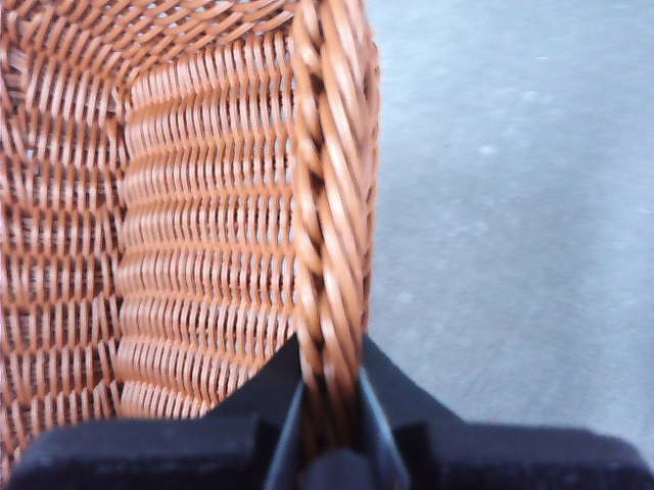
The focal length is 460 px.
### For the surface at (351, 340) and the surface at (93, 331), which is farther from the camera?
the surface at (93, 331)

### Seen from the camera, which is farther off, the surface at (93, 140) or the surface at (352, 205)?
the surface at (93, 140)

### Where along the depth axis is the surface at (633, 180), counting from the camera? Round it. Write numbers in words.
forty-four centimetres

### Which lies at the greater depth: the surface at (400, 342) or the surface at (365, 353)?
the surface at (400, 342)

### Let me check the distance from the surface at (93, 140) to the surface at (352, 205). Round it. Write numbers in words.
eighteen centimetres

